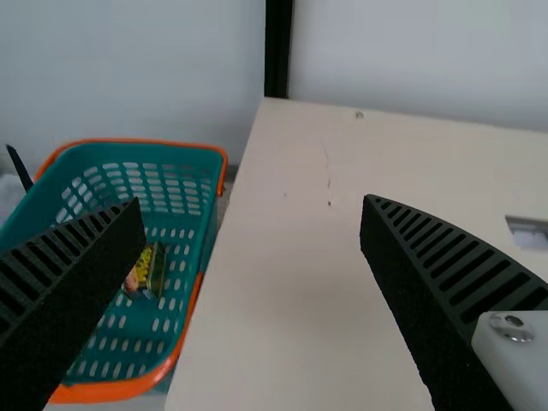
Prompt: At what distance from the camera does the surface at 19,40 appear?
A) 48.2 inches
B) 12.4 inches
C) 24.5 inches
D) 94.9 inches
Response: C

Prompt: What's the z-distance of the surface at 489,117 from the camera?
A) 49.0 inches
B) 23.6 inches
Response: B

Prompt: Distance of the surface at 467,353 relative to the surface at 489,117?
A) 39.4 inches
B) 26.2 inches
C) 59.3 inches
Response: B

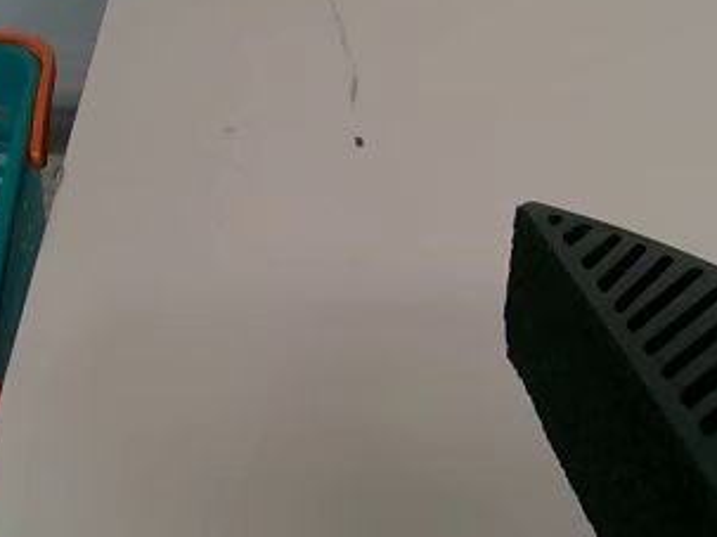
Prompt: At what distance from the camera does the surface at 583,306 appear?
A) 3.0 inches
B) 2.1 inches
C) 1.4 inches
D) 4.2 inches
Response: D

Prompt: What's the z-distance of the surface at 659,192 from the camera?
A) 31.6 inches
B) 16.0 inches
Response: B

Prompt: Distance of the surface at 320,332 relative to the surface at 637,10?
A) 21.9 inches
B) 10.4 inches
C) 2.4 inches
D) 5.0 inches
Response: B

